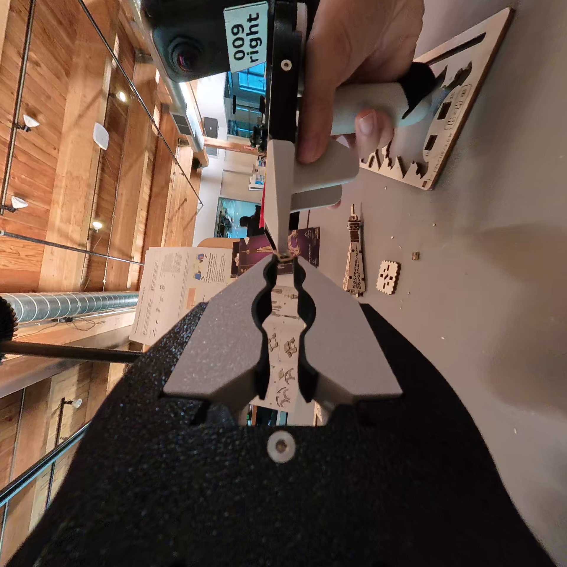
Seen from the camera, pixel (224, 54) lies at a depth of 0.175 m.
Relative to the camera, pixel (32, 184) sits at a depth of 2.703 m.
The estimated depth of pixel (155, 420) from the camera is 0.058 m.
The actual distance between pixel (469, 82) and pixel (211, 19) is close to 0.166 m.
Comparing pixel (420, 343) and pixel (400, 411), the more distant object is pixel (420, 343).
Straight-line distance, pixel (224, 54) to pixel (155, 420): 0.234 m.
Measured from the camera, pixel (469, 82) is 0.142 m away.
